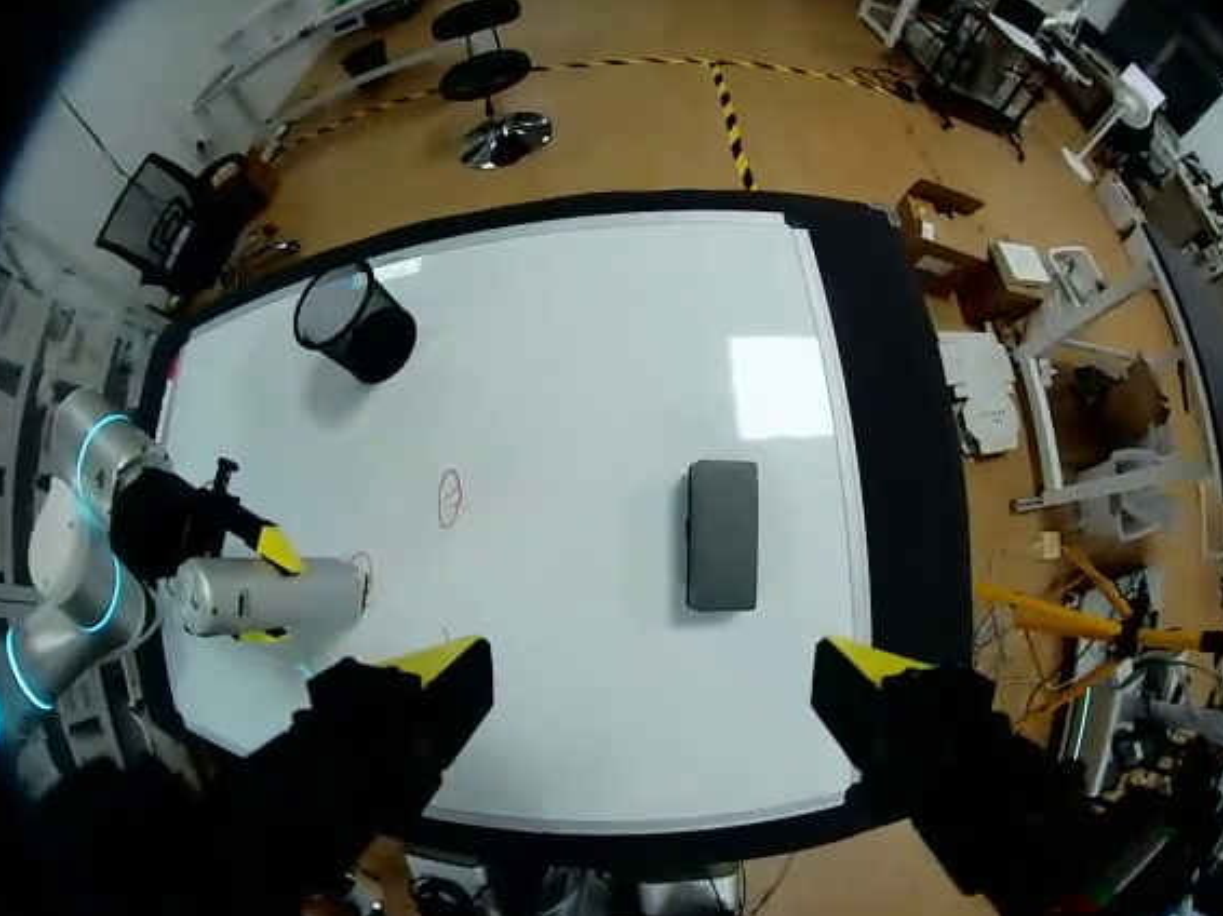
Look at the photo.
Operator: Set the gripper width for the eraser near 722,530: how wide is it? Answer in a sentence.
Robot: The eraser near 722,530 measures 5.3 centimetres across.
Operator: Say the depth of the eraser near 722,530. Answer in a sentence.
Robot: From where the picture was taken, the eraser near 722,530 is about 32.2 centimetres away.
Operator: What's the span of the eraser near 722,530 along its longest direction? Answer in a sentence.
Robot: At full length, the eraser near 722,530 measures close to 10.9 centimetres.
